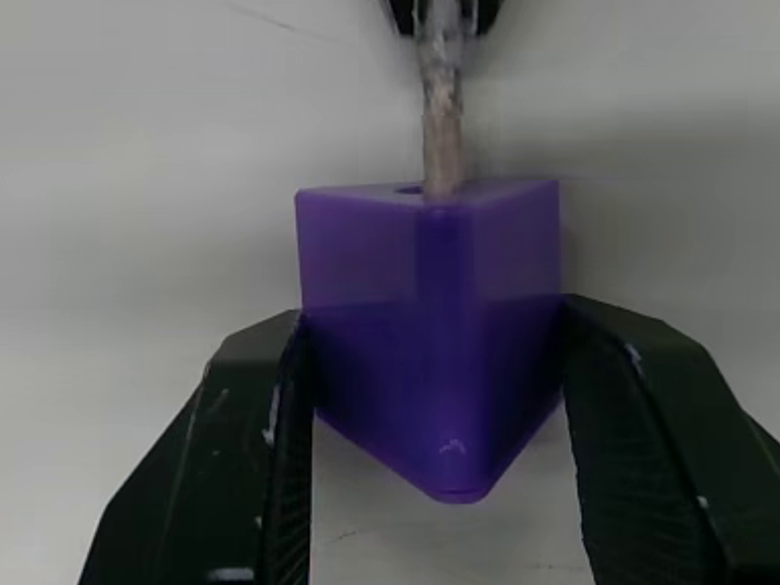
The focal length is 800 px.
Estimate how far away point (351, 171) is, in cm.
10.2
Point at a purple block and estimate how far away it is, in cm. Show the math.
Pixel: (432, 298)
Edge pixels: (427, 202), (436, 499)
Apparent size = sqrt((436 - 427)^2 + (499 - 202)^2) = 297 px
Real size: about 3.0 cm
Distance = focal length * real size / apparent size = 800 * 3.0 / 297 = 8.1 cm
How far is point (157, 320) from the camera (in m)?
0.105
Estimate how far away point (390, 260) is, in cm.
8.2
